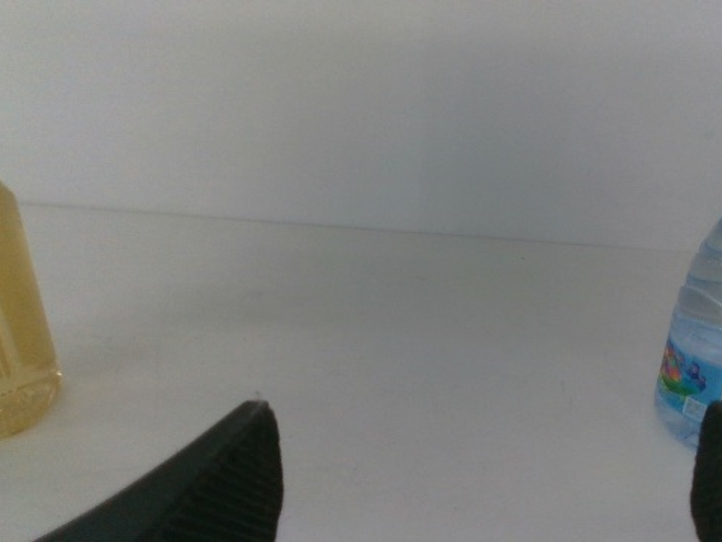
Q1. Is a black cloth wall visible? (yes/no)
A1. No

